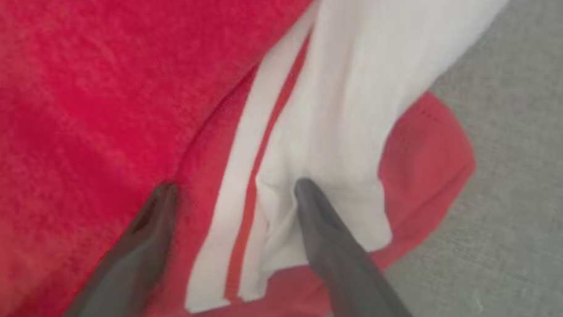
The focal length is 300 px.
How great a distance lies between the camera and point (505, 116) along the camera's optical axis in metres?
0.122

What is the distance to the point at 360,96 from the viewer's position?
104 millimetres

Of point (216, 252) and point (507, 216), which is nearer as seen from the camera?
point (216, 252)

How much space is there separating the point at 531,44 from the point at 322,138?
93 mm

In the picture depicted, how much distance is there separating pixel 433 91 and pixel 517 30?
0.042 meters

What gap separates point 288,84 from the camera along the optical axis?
0.353 ft

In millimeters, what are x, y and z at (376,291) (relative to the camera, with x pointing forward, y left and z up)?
(66, -20, -28)

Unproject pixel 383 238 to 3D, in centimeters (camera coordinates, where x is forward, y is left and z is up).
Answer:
(10.8, -3.5, -2.8)

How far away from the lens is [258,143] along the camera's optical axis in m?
0.109

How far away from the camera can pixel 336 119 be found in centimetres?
10.7

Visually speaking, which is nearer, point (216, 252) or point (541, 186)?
point (216, 252)

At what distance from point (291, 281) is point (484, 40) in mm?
119

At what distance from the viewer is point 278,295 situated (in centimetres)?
10.8

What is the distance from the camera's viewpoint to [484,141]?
121mm

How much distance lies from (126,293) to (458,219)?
0.116 m

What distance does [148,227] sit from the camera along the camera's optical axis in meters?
0.079

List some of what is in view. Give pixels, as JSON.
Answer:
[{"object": "white sleeve", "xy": [363, 80]}]
